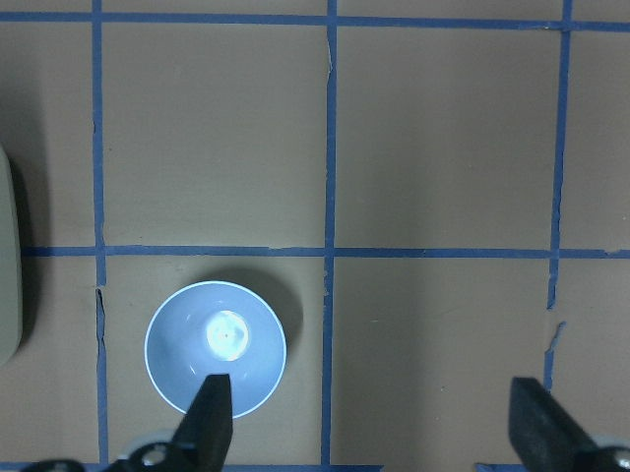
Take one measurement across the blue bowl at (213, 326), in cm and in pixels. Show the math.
Actual size ≈ 13.9 cm
Opposite edges: (145, 341), (286, 354)
Size in pixels = √((286 − 145)² + (354 − 341)²) = 142 px
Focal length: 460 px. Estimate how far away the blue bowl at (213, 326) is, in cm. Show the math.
Depth = focal length × actual size / size in pixels = 460 × 13.9 / 142 = 45.0 cm
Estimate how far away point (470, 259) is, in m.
0.487
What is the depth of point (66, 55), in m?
0.470
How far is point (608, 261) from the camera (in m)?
0.487
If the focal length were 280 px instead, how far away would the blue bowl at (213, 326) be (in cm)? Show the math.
Depth = focal length × actual size / size in pixels = 280 × 13.9 / 142 = 27.4 cm
